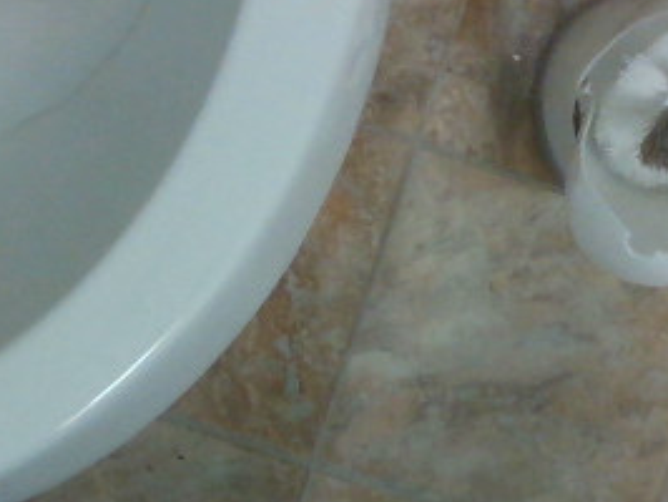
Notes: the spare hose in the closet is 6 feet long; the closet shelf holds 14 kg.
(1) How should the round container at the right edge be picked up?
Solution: Gently and upright, avoiding its jagged rim.
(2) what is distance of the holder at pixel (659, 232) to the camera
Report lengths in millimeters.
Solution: 738 mm
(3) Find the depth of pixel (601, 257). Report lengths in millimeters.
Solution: 753 mm
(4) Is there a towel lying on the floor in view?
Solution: No, there isn't.
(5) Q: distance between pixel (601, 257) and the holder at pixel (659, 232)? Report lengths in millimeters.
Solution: 30 mm
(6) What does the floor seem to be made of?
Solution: It seems to be made of stone-look tiles.
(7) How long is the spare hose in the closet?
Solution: The spare hose is 6 feet long.
